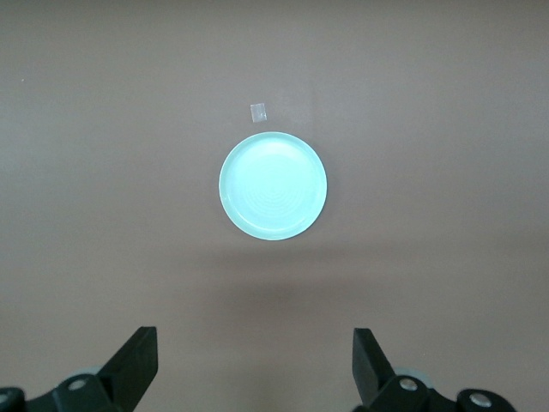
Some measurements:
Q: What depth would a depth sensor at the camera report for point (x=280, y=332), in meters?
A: About 0.612 m
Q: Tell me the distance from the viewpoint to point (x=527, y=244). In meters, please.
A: About 0.572 m
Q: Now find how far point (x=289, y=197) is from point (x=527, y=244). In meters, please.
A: About 0.422 m
